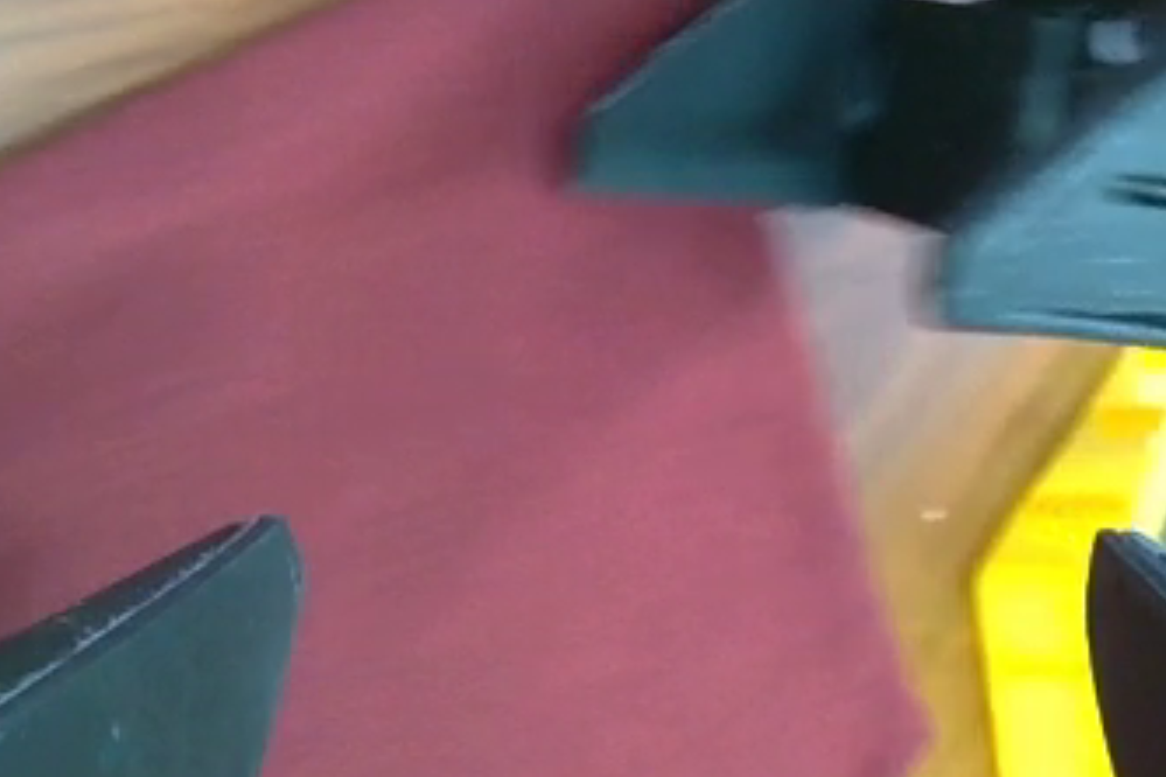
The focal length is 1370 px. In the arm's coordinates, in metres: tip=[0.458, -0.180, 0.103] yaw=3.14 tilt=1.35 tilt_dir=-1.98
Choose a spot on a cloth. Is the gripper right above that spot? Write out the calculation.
Cloth: at (320, 498)
Spot straight below the gripper: (183, 582)
Offset right in the image ≈ 0.021 m
Offset up in the image ≈ 0.014 m
Image right, in the arm's axes = (cos(yaw), sin(yaw)) = (cos(3.14), sin(3.14)) = (-1.000, 0.002)
Image up, in the arm's axes = (-sin(yaw), cos(yaw)) = (-0.002, -1.000)
Move = offset right × image right + offset up × image up = 0.021 × (-1.000, 0.002) + 0.014 × (-0.002, -1.000) = (-0.021, -0.014) m
Target = tip + move = (0.458, -0.180) + (-0.021, -0.014) = (0.437, -0.194) m
Distance to move = √((-0.021)² + (-0.014)²) = 0.025 m
Lined up (within 0.02 m)? 0.025 ≥ 0.02, so no
